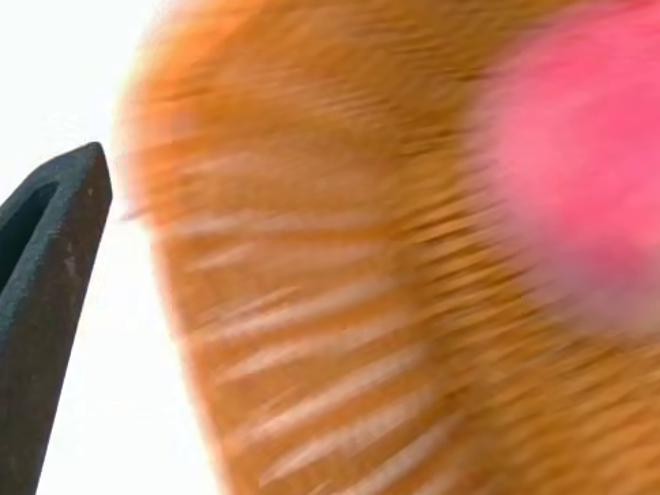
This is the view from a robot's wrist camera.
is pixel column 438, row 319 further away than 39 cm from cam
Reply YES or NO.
NO
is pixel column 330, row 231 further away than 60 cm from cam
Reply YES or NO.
NO
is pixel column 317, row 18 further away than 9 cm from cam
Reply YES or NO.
YES
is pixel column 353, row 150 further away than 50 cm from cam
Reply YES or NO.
NO
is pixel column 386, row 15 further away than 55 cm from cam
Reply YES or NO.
NO
